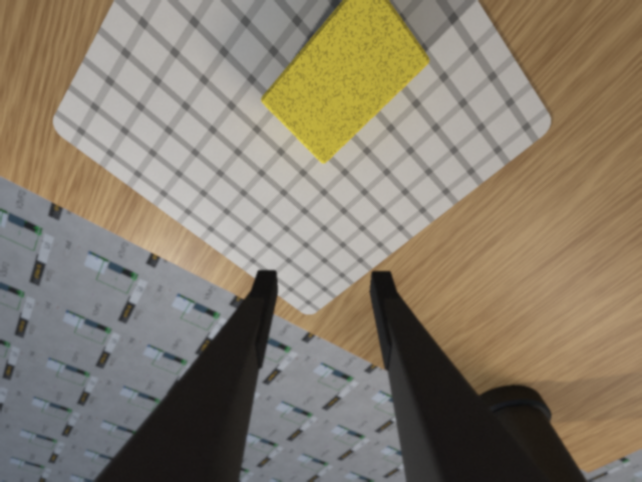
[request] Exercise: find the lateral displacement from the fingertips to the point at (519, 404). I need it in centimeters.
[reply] 22.0 right
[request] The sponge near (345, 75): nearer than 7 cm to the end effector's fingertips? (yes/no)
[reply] No.
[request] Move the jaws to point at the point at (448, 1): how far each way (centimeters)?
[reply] 7.6 right; 10.0 up
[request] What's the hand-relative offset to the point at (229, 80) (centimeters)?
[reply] 6.6 left; 5.7 up; 15.3 forward
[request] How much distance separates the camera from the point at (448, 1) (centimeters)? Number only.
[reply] 19.3
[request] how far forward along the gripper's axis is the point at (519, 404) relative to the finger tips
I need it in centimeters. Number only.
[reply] 13.7
